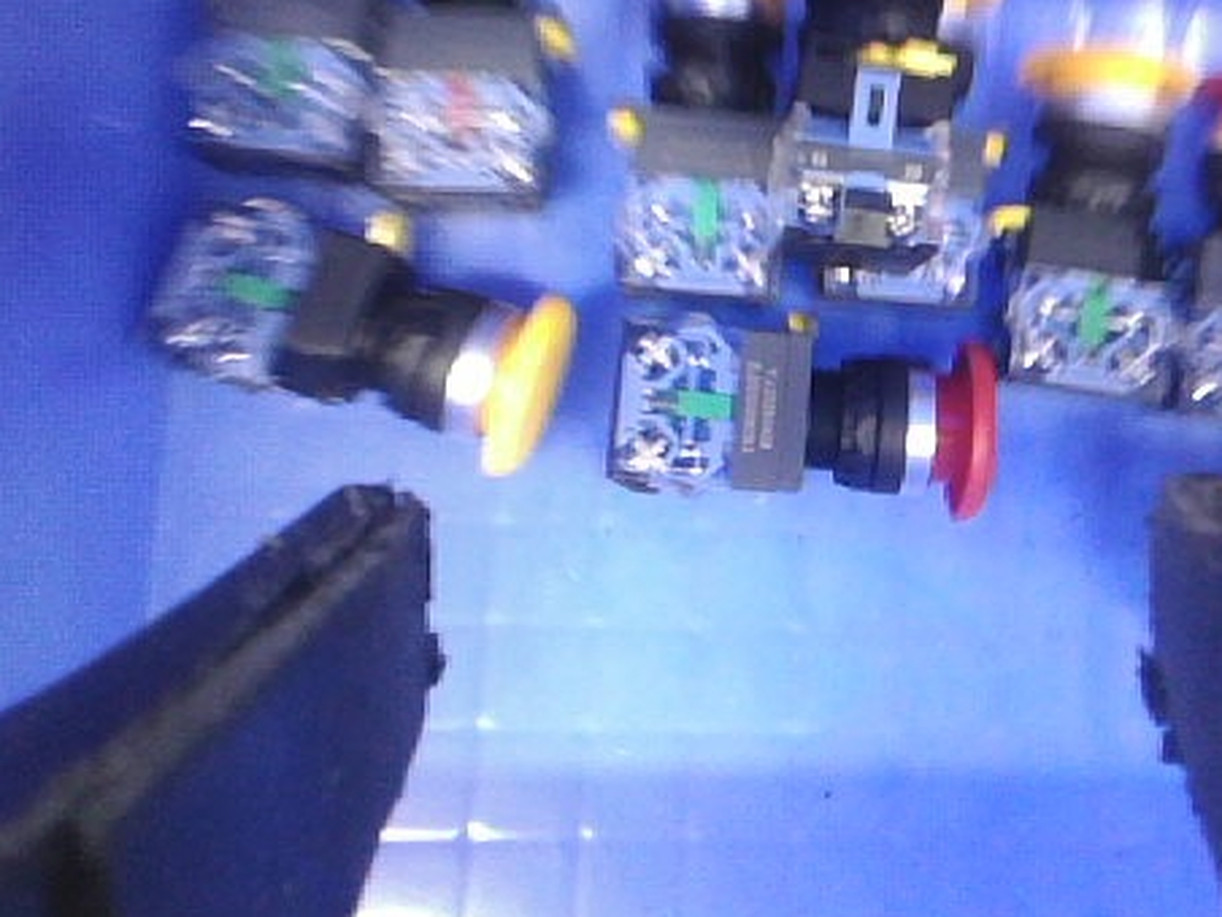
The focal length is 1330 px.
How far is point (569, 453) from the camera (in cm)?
28.1
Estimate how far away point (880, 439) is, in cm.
25.9
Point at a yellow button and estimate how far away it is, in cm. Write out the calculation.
Location: (539, 350)
Endpoints: (491, 476), (557, 298)
Size in pixels = sqrt((557 - 491)**2 + (476 - 298)**2) = 190 px
Actual size ~ 3.6 cm
Distance from the camera = focal length * actual size / size in pixels = 1330 * 3.6 / 190 = 25.2 cm
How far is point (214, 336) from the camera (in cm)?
24.4
